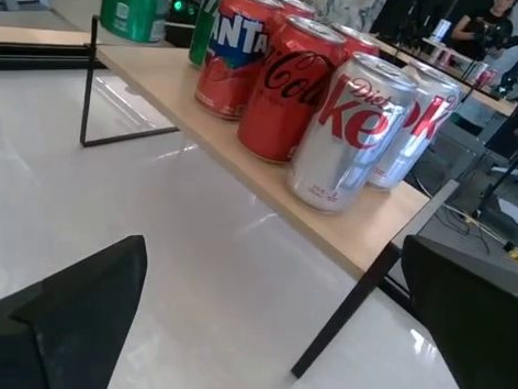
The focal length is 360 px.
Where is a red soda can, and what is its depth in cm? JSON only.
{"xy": [237, 48], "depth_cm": 33.8}
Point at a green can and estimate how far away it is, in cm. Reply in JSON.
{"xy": [132, 17], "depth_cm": 36.4}
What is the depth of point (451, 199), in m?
2.833
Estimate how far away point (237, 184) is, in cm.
56.5
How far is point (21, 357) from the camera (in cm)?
5.5
